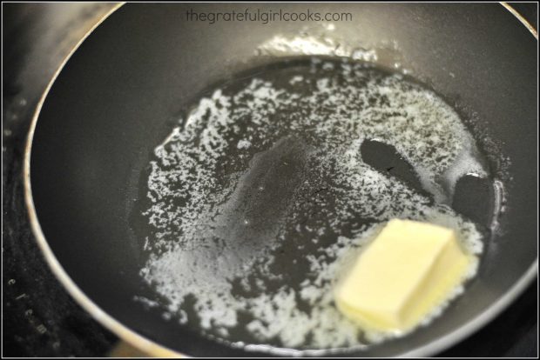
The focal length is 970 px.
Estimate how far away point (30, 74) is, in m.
0.43
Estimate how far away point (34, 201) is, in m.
0.37
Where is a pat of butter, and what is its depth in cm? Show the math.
Position in the image: (401, 276)
Endpoints: (346, 315), (455, 238)
Apparent span = √((455 - 346)² + (315 - 238)²) = 133 px
Real span ≈ 4.6 cm
Distance = focal length × real span / apparent span = 970 × 4.6 / 133 = 33.5 cm
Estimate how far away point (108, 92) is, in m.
0.42
